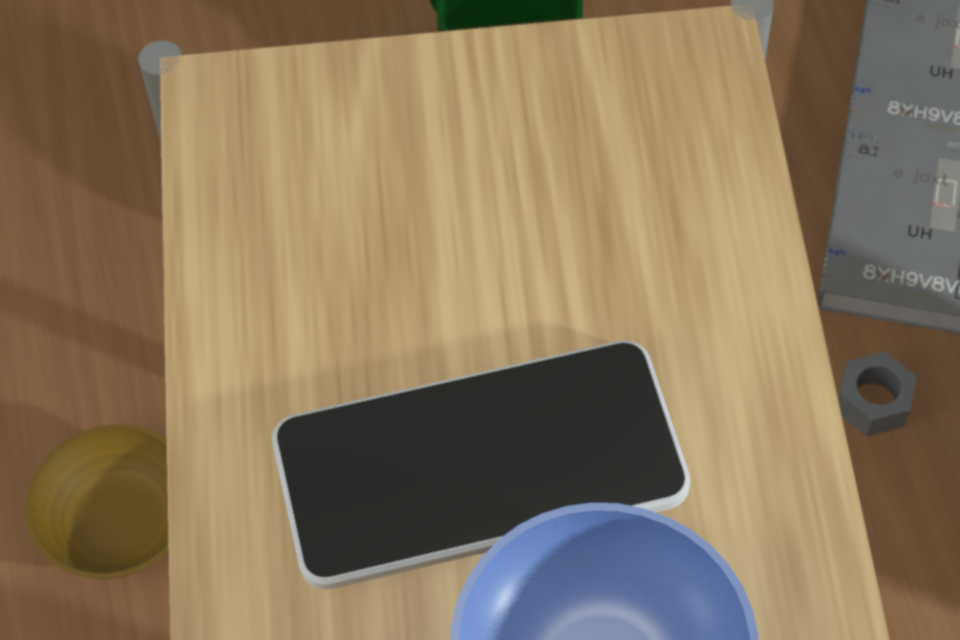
Query: Which of the nut at x=885, y=377 and the phone at x=473, y=461 is the camera farther from?
Result: Probably the nut.
Query: Is point x=594, y=234 located more distant from the camera compared to the bowl at x=102, y=502?
Result: No
Query: I need the depth offset of point x=952, y=203 relative to point x=347, y=422, please. Use cm.
Result: Around 40.1 cm, I think.
Query: Hey, which is nearer the camera, point x=539, y=217 or point x=790, y=6?
Result: It's point x=539, y=217.
